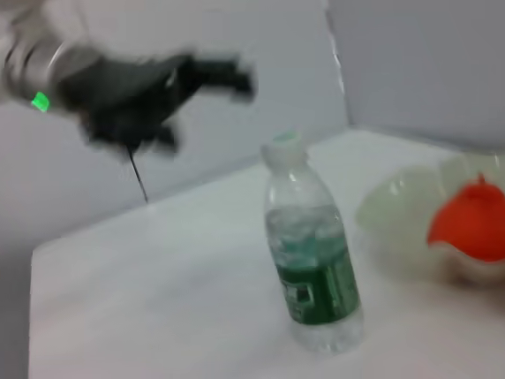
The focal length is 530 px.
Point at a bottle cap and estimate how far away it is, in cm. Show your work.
Position in the image: (285, 153)
Edge pixels: (263, 158), (304, 145)
Apparent size = sqrt((304 - 263)^2 + (158 - 145)^2) = 43 px
Actual size ≈ 3.1 cm
Distance from the camera = focal length * actual size / apparent size = 530 * 3.1 / 43 = 38.2 cm
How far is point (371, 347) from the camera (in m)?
0.421
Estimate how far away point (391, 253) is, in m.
0.554
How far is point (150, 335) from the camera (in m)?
0.519
